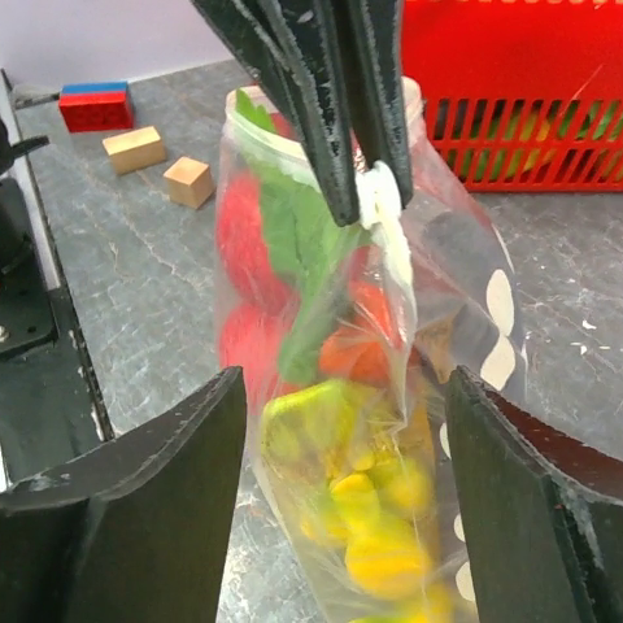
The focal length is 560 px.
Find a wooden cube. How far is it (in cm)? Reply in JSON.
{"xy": [134, 148], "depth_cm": 52.0}
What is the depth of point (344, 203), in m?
0.139
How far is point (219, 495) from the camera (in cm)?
11.5
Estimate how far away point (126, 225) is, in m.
0.490
